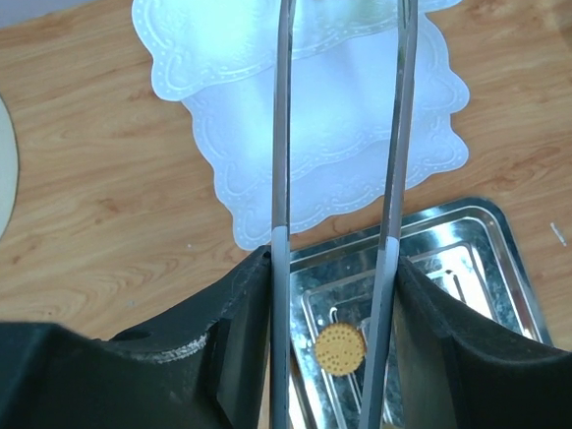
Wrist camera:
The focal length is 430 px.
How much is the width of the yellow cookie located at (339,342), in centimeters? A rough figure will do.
5 centimeters

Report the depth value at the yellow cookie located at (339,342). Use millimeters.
410 millimeters

